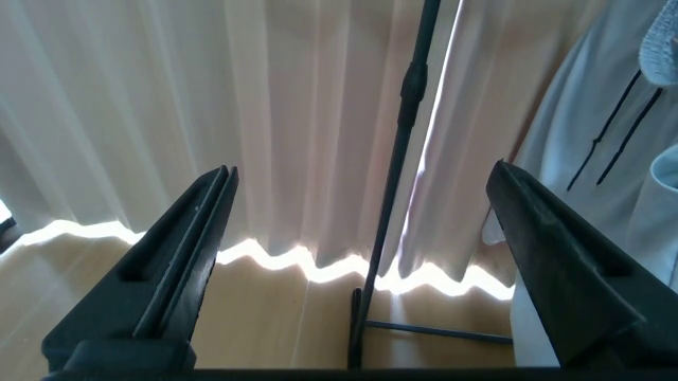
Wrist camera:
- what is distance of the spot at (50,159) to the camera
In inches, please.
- Estimated at 42.3 in.
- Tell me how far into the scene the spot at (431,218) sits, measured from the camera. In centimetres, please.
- Somewhere near 102.1 cm.
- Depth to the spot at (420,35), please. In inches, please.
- The spot at (420,35) sits about 23.3 in away.
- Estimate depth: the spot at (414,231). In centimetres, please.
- Roughly 105.2 cm from the viewpoint.
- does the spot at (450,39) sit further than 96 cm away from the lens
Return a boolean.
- False
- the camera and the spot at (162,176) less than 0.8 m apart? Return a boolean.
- False
